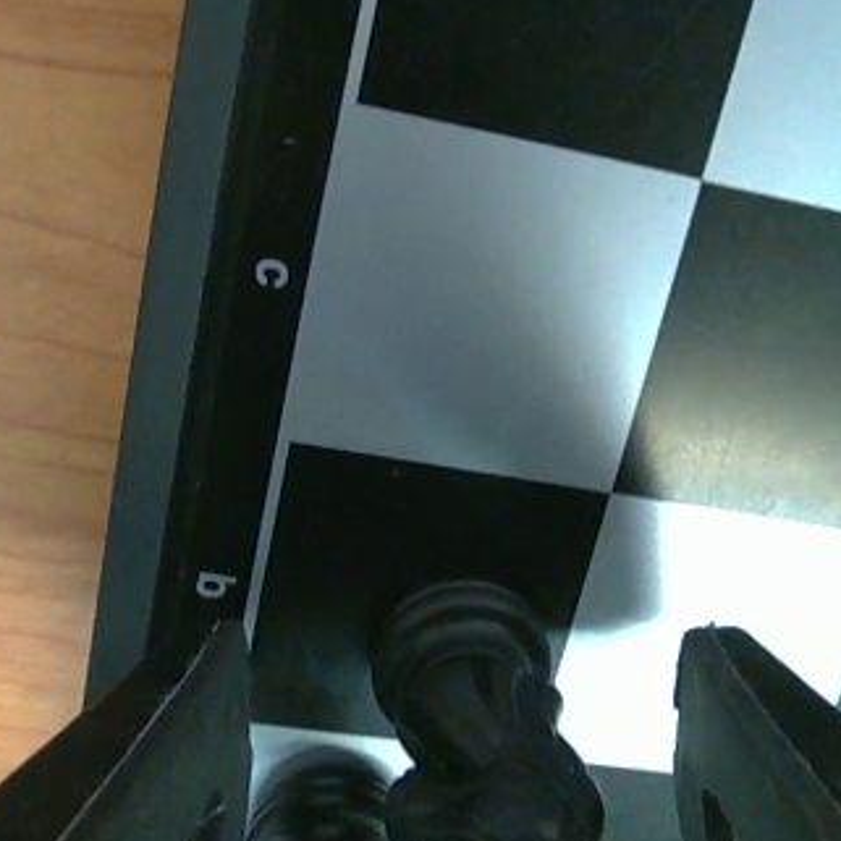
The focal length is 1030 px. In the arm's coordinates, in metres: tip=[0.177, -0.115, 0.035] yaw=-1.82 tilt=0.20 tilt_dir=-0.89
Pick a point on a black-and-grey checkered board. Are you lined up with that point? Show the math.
Black-and-grey checkered board: pixel (810, 260)
Where the gripper would land: (466, 688)
Error right in the picture ~ 0.034 m
Error up in the picture ~ 0.038 m
Picture right, in the arm's axes = (cos(yaw), sin(yaw)) = (cos(-1.82), sin(-1.82)) = (-0.247, -0.969)
Picture up, in the arm's axes = (-sin(yaw), cos(yaw)) = (0.969, -0.247)
Move = error right * picture right + error up * picture up = 0.034 * (-0.247, -0.969) + 0.038 * (0.969, -0.247) = (0.028, -0.042) m
Target = tip + move = (0.177, -0.115) + (0.028, -0.042) = (0.205, -0.157) m
Distance to move = sqrt(0.028**2 + (-0.042)**2) = 0.050 m
Lined up (within 0.02 m)? 0.050 >= 0.02, so no
